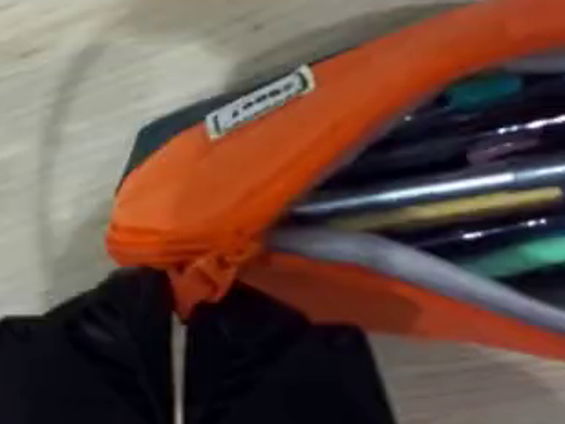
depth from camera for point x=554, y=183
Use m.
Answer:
0.243
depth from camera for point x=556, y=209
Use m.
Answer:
0.246
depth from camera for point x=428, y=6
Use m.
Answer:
0.258
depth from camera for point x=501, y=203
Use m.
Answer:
0.242
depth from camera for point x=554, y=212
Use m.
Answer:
0.246
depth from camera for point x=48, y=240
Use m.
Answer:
0.268
